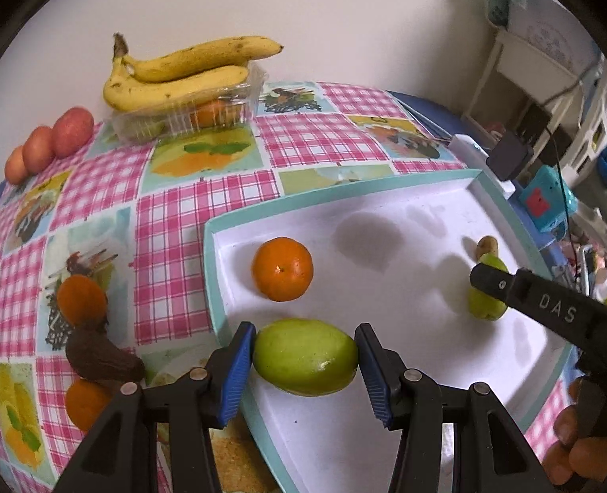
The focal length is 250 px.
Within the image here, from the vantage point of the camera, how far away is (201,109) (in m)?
0.22

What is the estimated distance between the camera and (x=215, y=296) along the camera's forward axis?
12.1cm

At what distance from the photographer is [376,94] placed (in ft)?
1.18

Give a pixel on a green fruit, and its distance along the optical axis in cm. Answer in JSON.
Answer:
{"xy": [487, 307], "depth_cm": 13.7}

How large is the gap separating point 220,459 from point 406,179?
0.25 metres

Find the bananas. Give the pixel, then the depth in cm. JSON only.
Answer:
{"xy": [179, 75], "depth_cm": 20.9}

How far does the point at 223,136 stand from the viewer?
238 mm

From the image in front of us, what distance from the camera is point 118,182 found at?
188 mm

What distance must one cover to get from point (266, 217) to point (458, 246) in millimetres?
172

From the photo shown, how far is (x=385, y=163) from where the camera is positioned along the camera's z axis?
234mm

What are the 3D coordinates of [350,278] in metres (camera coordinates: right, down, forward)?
(0.032, 0.022, 0.163)

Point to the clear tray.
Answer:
[187,117]

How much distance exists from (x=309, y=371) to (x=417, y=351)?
9.0 cm

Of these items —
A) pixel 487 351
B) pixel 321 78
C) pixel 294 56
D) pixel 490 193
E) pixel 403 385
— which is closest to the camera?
pixel 403 385

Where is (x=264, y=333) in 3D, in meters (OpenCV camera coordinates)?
(-0.017, 0.039, 0.103)

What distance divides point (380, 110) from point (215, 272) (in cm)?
35.3

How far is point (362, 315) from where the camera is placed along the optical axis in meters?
0.15

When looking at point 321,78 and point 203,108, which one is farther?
point 321,78

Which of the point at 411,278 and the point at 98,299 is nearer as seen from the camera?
the point at 98,299

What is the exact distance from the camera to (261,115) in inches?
11.01
